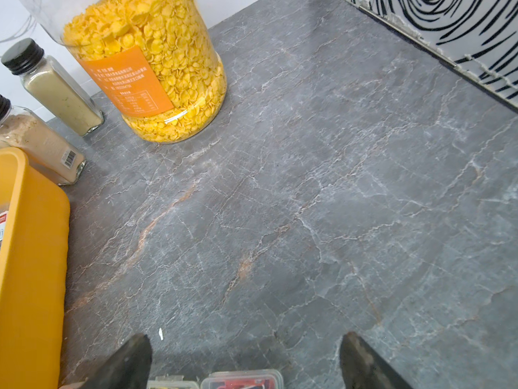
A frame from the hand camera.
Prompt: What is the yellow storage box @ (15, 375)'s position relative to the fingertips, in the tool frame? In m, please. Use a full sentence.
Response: It's 0.156 meters to the left, 0.077 meters down and 0.033 meters forward.

